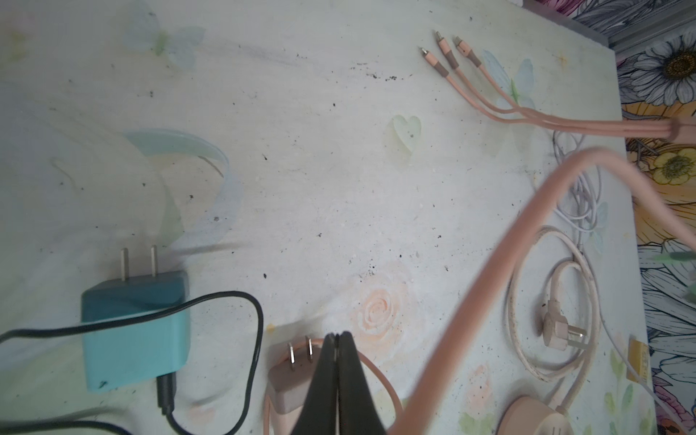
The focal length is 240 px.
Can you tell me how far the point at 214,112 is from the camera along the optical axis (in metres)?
0.16

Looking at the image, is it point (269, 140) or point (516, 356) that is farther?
point (516, 356)

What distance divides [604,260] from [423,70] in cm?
41.7

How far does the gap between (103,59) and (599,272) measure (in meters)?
0.61

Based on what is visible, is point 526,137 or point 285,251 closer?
point 285,251

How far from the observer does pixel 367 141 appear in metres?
0.21

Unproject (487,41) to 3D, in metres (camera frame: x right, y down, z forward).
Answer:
(0.178, -0.189, 0.293)

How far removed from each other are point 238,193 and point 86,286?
0.09 meters

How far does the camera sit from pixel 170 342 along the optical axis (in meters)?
0.13

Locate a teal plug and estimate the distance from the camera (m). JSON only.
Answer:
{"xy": [135, 331], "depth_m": 0.119}

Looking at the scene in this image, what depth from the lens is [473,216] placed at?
26.3 cm

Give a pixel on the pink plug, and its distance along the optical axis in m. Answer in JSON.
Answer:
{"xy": [286, 380], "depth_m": 0.162}

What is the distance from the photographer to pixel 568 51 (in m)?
0.38

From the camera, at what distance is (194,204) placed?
15.5 centimetres

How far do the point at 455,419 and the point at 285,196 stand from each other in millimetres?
255

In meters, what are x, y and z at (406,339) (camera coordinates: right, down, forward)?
(0.060, 0.109, 0.217)

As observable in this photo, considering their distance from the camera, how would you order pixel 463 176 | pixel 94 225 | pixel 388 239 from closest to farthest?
pixel 94 225 → pixel 388 239 → pixel 463 176

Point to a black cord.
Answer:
(259, 327)

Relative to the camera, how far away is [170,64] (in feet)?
0.51

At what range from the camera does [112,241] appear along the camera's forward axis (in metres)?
0.14
